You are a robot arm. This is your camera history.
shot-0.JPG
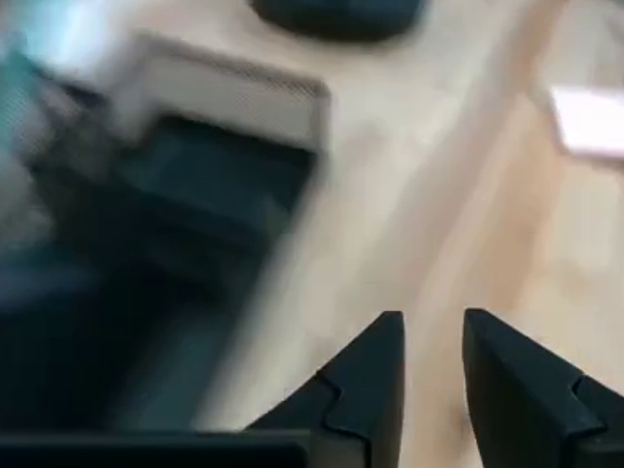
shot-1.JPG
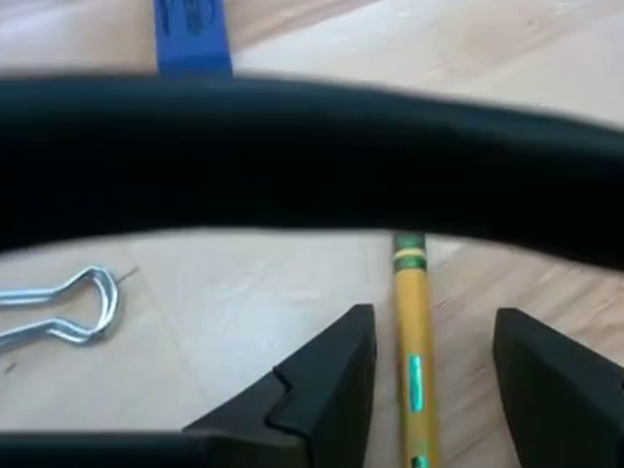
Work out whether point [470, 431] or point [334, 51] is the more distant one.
point [334, 51]

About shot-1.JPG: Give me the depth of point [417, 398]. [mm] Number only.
97

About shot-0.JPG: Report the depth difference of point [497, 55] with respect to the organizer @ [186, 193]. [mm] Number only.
138

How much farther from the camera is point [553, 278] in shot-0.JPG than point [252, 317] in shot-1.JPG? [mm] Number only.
156

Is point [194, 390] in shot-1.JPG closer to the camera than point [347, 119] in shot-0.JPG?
Yes

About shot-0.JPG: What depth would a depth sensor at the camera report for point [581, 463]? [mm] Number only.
51

